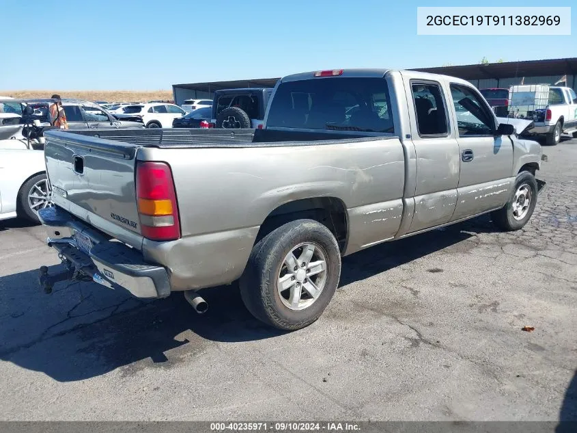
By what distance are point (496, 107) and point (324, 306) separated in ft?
41.4

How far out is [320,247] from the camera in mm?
3758

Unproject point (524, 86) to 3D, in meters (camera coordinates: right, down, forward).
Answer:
(8.44, -4.63, 17.17)

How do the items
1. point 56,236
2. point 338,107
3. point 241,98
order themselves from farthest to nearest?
point 241,98
point 338,107
point 56,236

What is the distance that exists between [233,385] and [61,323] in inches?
67.3

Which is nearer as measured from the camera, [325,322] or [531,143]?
[325,322]

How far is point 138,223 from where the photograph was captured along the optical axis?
2941 millimetres

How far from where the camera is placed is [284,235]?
135 inches

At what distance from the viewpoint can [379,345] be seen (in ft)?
11.6

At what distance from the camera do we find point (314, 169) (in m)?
3.52

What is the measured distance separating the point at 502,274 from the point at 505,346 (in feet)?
5.16

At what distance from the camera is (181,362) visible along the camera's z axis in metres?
3.33

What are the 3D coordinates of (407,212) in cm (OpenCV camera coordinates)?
(108, -4, 435)

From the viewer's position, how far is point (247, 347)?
3.54 m

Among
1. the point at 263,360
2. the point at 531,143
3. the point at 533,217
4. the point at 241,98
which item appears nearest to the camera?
the point at 263,360

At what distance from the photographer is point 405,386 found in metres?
3.05

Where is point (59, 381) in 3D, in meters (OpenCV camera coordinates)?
(-1.49, 1.07, 3.12)

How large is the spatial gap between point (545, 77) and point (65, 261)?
2901 centimetres

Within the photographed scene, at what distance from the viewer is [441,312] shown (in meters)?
4.07

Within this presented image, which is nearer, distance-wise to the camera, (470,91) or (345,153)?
(345,153)

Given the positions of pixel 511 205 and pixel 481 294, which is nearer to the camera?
pixel 481 294

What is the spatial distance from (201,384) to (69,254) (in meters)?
1.48

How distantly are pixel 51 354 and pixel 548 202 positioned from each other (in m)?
7.82
